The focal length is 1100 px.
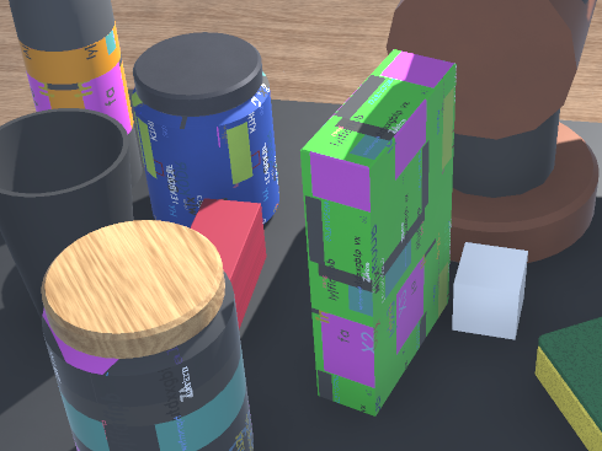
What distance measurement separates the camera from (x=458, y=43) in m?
0.593

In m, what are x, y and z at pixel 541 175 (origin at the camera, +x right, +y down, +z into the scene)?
(0.148, -0.031, 0.673)

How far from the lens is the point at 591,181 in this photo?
67.9cm

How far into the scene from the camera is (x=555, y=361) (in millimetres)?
570

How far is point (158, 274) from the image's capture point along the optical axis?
49.3 centimetres

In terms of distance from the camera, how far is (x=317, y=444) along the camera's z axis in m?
0.575

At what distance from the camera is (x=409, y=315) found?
1.937 ft

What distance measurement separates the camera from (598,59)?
2.406 metres

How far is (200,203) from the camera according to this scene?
68.1 cm

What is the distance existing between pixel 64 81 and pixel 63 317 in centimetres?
25.5

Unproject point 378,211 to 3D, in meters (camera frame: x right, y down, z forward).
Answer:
(0.036, -0.006, 0.508)

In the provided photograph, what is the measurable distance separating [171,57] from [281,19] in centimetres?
199.0
